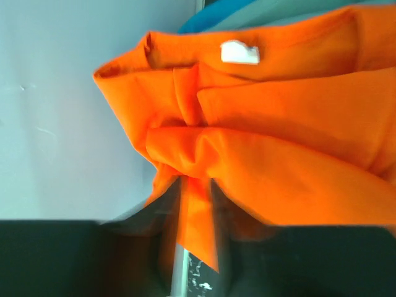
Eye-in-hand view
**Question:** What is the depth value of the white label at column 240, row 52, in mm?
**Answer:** 161 mm.

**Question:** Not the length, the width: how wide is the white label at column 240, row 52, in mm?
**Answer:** 14 mm.

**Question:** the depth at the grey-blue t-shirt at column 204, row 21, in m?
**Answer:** 0.223 m.

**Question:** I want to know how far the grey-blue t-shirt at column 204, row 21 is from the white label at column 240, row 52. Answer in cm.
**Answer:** 8.6 cm.

